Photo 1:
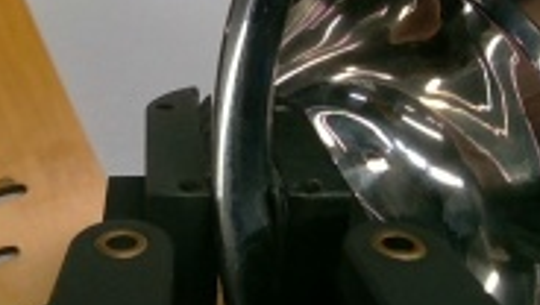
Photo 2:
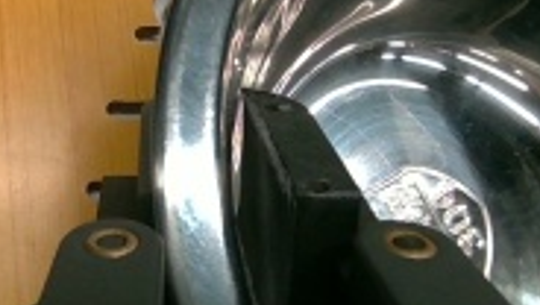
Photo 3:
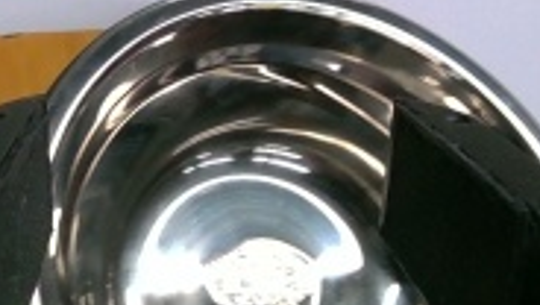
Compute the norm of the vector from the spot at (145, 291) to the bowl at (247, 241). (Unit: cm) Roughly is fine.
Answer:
~3 cm
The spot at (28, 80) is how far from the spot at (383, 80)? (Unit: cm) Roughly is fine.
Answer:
~10 cm
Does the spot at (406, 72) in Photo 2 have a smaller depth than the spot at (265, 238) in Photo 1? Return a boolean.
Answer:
false
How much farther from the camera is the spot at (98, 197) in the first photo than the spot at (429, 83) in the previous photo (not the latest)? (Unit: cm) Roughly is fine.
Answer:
4 cm
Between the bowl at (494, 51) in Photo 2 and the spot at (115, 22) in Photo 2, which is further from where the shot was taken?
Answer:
the bowl at (494, 51) in Photo 2
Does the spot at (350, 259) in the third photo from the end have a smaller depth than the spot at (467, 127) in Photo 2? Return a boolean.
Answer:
true
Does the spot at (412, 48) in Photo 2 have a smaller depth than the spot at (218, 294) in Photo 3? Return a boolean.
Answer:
true
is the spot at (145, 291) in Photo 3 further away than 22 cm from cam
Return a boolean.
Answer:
false
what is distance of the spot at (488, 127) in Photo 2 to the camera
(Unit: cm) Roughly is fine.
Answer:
~14 cm
